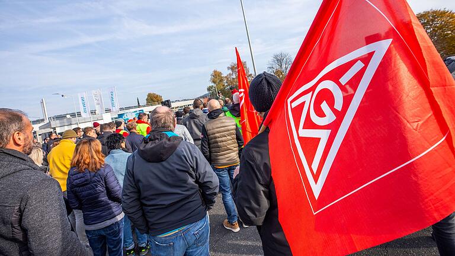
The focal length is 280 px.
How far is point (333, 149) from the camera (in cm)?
118.4
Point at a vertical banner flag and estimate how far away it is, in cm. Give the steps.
Pixel: (246, 105)
Edge pixels: (236, 47), (250, 138)
Size in the image = √((250 - 236)² + (138 - 47)²) = 92 px
True size ≈ 121.7 cm
Distance = focal length × true size / size in the image = 280 × 121.7 / 92 = 370.4 cm
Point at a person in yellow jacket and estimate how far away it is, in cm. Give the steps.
Pixel: (62, 157)
Edge pixels: (61, 190), (69, 130)
Size in the image = √((69 - 61)² + (190 - 130)²) = 61 px
True size ≈ 69.4 cm
Distance = focal length × true size / size in the image = 280 × 69.4 / 61 = 318.6 cm
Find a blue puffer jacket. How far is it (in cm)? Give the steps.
Pixel: (95, 194)
Edge pixels: (70, 169), (116, 216)
Size in the image = √((116 - 70)² + (216 - 169)²) = 66 px
True size ≈ 62.4 cm
Distance = focal length × true size / size in the image = 280 × 62.4 / 66 = 264.7 cm
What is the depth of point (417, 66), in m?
1.069
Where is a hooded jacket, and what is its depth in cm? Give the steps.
Pixel: (167, 185)
Edge pixels: (151, 234), (181, 138)
Size in the image = √((181 - 151)² + (234 - 138)²) = 101 px
True size ≈ 75.2 cm
Distance = focal length × true size / size in the image = 280 × 75.2 / 101 = 208.5 cm
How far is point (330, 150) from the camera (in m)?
1.190
